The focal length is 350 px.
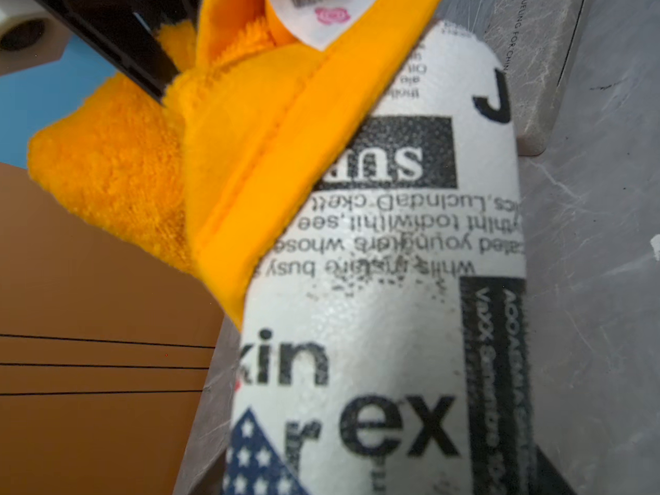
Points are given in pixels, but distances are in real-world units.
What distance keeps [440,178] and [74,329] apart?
0.632m

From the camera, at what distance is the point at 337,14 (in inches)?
3.46

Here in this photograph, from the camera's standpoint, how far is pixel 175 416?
0.648 m

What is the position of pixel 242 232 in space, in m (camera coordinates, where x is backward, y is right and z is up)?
(-0.078, -0.018, 0.003)

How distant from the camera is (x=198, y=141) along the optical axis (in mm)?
88

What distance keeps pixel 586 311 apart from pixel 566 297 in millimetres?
14

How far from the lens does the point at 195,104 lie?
0.094 metres

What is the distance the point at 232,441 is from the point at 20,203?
59.2cm

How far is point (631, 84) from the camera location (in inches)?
7.68

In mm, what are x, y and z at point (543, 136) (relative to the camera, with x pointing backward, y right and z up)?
(-228, 154, 75)

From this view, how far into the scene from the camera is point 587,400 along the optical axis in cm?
18.5

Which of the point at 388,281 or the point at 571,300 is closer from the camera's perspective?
the point at 388,281

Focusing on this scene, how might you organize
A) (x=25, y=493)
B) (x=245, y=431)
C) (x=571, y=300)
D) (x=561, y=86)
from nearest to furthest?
1. (x=245, y=431)
2. (x=571, y=300)
3. (x=561, y=86)
4. (x=25, y=493)

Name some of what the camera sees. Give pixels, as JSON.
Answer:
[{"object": "newsprint eyeglass case", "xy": [381, 305]}]

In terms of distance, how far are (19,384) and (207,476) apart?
598 millimetres

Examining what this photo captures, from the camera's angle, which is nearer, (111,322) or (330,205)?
(330,205)

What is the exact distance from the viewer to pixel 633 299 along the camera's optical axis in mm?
175

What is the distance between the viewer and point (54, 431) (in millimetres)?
568
